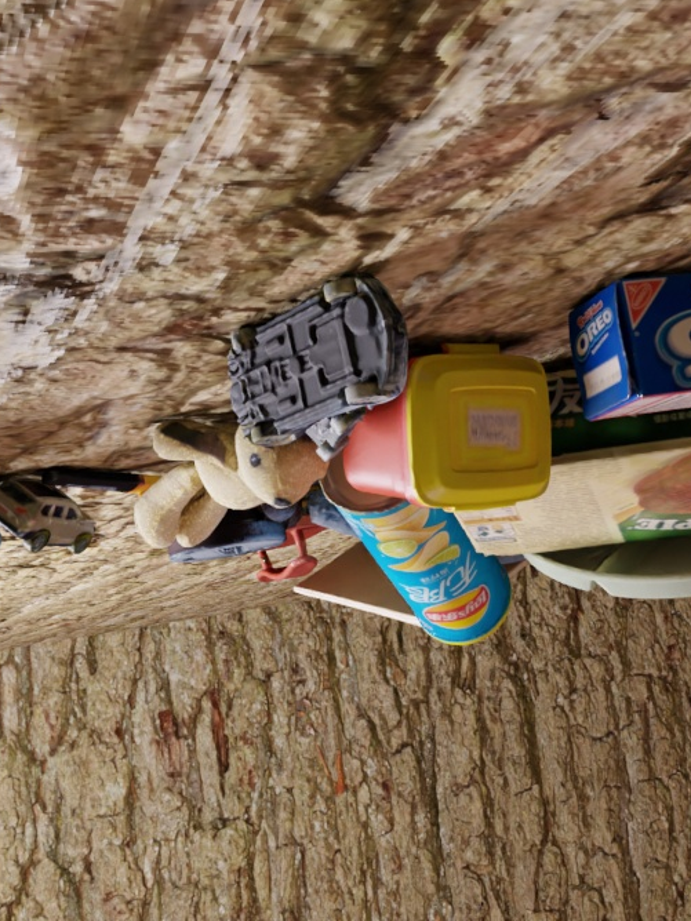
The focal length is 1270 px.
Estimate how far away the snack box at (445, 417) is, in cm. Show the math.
Edge pixels: (340, 452), (551, 452)
Physical span across the line of sight ≈ 10.6 cm
Span in the image = 551 − 340 = 211 px
Depth = focal length × physical span ÷ span in the image = 1270 × 10.6 ÷ 211 = 63.8 cm
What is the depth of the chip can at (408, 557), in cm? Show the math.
Edge pixels: (341, 455), (478, 641)
Physical span across the line of sight ≈ 14.7 cm
Span in the image = √((478 − 341)² + (641 − 455)²) = 231 px
Depth = focal length × physical span ÷ span in the image = 1270 × 14.7 ÷ 231 = 80.8 cm
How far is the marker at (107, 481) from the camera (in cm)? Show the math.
Edge pixels: (39, 474), (152, 484)
Physical span across the line of sight ≈ 7.1 cm
Span in the image = √((152 − 39)² + (484 − 474)²) = 113 px
Depth = focal length × physical span ÷ span in the image = 1270 × 7.1 ÷ 113 = 79.8 cm
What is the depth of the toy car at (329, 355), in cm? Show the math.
Edge pixels: (329, 281), (329, 458)
Physical span across the line of sight ≈ 7.0 cm
Span in the image = 458 − 281 = 177 px
Depth = focal length × physical span ÷ span in the image = 1270 × 7.0 ÷ 177 = 50.2 cm
